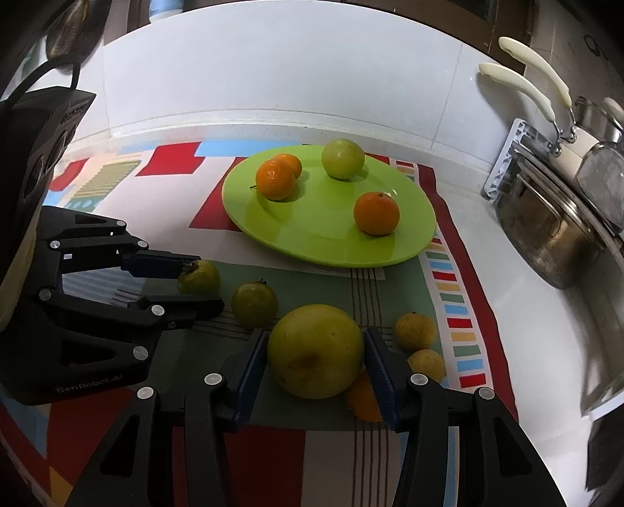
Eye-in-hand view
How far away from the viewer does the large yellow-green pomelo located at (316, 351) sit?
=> 0.093 m
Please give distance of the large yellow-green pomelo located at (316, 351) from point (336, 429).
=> 0.059 m
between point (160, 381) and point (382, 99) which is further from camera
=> point (382, 99)
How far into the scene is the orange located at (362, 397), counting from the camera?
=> 0.106 m
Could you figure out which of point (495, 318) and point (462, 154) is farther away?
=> point (462, 154)
